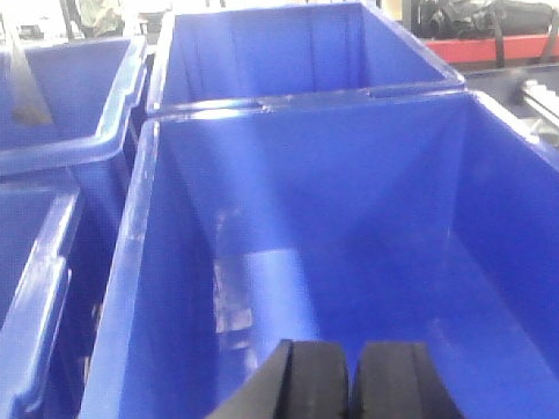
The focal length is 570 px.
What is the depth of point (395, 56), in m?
0.843
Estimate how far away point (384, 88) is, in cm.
62.0
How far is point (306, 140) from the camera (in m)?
0.599
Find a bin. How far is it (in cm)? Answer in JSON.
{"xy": [285, 54], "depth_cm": 102.2}
